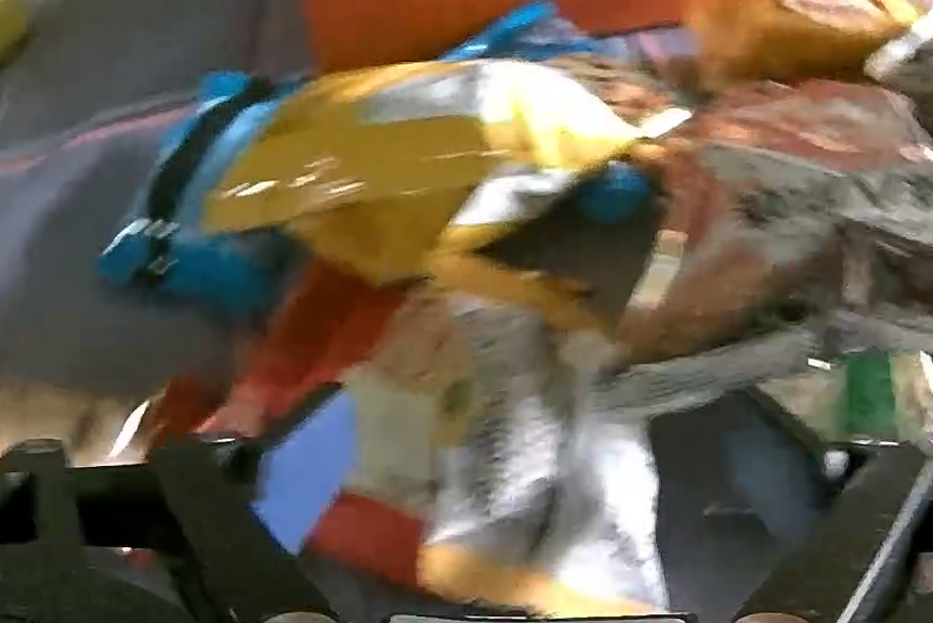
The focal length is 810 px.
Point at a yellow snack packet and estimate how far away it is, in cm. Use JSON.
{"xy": [406, 168], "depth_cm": 17.8}
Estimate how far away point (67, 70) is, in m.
0.35
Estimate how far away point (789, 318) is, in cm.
16.4
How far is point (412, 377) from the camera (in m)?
0.19
